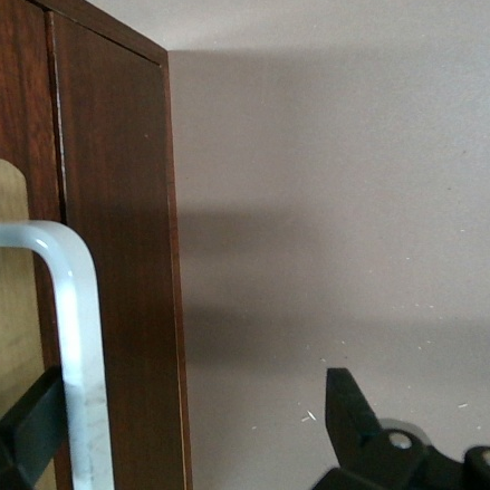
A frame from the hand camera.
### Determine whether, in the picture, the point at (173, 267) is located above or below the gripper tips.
above

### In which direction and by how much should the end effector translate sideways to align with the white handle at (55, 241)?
41 millimetres left

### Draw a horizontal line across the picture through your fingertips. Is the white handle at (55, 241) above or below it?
above

